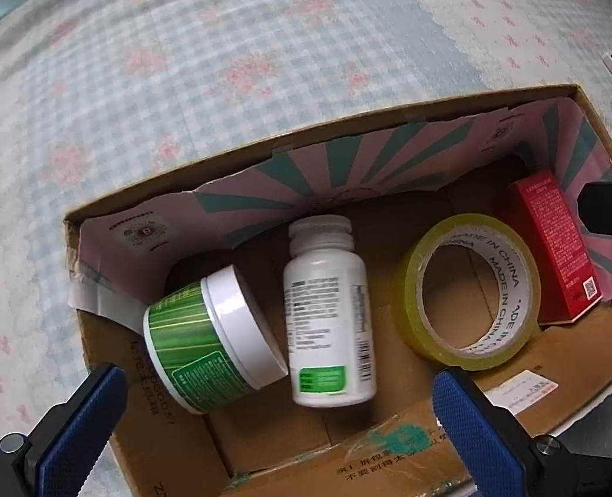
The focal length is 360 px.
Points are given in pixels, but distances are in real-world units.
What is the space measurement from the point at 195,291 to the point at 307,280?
60 mm

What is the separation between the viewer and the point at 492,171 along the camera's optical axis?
0.251m

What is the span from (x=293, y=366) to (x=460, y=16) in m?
0.372

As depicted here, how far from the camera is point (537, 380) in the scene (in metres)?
0.166

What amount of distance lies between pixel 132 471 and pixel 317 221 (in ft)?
0.528

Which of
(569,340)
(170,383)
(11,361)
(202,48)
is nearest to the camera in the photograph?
(170,383)

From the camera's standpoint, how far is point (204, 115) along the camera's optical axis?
10.44 inches

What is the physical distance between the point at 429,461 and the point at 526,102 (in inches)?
7.99

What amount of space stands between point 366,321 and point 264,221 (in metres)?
0.085

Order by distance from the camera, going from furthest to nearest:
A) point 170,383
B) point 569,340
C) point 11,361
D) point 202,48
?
point 202,48 > point 11,361 > point 569,340 > point 170,383

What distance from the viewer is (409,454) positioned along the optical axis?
15.5cm

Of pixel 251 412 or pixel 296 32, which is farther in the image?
pixel 296 32

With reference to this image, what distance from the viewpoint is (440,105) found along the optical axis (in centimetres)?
16.2

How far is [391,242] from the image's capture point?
23.9 cm

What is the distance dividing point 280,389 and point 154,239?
120 mm

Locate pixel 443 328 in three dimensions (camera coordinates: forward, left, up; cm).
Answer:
(22.9, -9.4, -5.3)

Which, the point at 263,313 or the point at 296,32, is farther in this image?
the point at 296,32

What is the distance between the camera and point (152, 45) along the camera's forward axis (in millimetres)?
286

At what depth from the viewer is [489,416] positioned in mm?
80

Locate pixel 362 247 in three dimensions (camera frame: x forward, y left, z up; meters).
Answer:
(0.238, -0.037, 0.001)

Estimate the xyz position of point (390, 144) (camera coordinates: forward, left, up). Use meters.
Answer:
(0.180, -0.045, 0.054)

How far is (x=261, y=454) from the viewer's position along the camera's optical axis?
20.5 centimetres
